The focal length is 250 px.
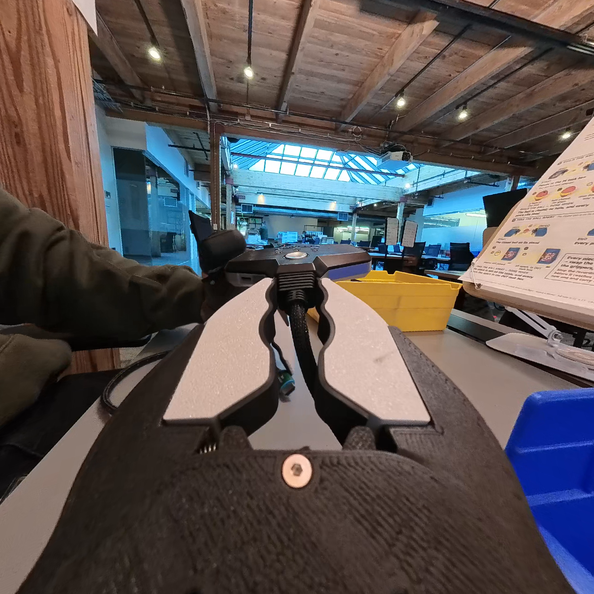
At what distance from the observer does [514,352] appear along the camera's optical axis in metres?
0.423

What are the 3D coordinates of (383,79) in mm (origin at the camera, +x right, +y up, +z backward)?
(1223, 3074, -3525)

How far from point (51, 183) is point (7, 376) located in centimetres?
73.4

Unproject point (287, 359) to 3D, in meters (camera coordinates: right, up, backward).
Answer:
(-0.012, -0.074, -0.294)

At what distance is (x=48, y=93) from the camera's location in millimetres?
641

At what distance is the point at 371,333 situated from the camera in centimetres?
9.1

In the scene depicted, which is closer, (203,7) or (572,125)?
(203,7)

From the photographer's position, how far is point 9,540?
0.131 metres

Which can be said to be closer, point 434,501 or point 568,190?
point 434,501

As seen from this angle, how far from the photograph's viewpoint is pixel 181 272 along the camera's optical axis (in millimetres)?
378

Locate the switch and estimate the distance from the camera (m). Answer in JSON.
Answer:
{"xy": [297, 265], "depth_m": 0.142}

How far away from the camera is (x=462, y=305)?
246.8 centimetres

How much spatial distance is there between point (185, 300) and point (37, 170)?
0.696m

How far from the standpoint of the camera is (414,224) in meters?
3.184

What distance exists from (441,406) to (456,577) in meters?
0.034

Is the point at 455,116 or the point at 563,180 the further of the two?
the point at 455,116

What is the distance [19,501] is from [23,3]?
3.474 feet

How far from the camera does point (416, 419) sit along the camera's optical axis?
0.063 m
